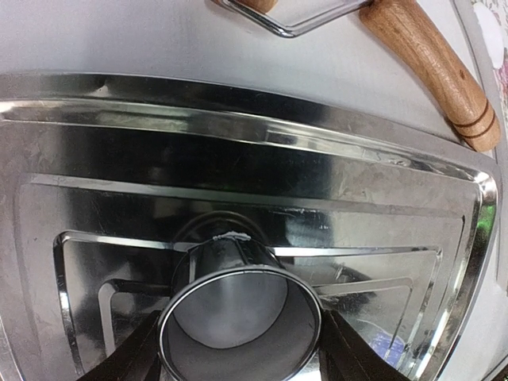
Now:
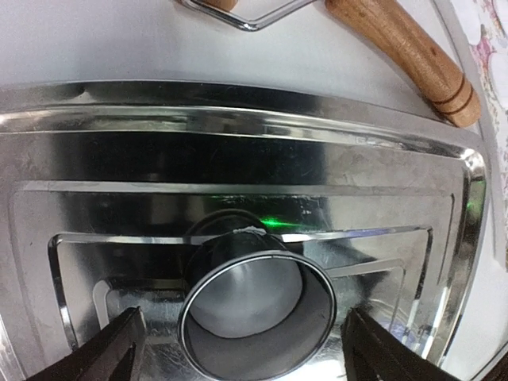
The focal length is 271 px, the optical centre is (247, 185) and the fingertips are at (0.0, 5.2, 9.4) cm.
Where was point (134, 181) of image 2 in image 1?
[143, 183]
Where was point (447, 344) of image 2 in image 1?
[443, 363]
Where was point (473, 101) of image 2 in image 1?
[494, 127]
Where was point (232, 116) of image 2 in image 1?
[247, 122]
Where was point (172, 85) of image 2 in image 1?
[198, 85]
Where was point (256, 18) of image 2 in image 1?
[293, 24]
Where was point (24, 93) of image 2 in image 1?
[39, 80]
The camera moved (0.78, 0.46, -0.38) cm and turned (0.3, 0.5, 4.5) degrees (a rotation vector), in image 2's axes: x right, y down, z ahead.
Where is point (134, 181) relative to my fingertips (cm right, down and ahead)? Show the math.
Same point in image 1: (143, 183)
Lens distortion: too large to triangulate
Depth by eye: about 10.7 cm
Right of the camera: about -4.7 cm
Down from the camera: about -0.2 cm
Offset = (right, down, depth) - fingertips = (-4.7, -0.2, 10.7) - (0.0, 5.2, 9.4) = (-4.7, -5.4, 1.3) cm
Would the fingertips close on that exact spot? no
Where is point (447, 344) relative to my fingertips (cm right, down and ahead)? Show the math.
Same point in image 1: (443, 363)
Lens distortion: too large to triangulate
Depth by eye: about 16.9 cm
Right of the camera: about 18.2 cm
Down from the camera: about 14.4 cm
Offset = (right, down, depth) - fingertips = (18.2, 14.4, 16.9) - (0.0, 5.2, 9.4) = (18.2, 9.2, 7.5) cm
Would the fingertips close on that exact spot? no
